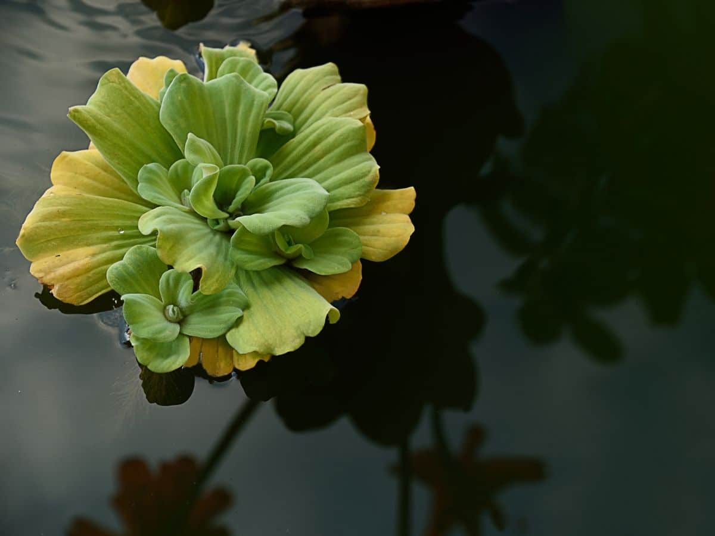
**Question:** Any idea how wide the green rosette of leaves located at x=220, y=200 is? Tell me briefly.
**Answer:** 141 millimeters wide.

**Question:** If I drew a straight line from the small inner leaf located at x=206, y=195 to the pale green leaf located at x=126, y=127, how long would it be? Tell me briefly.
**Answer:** approx 45 millimeters

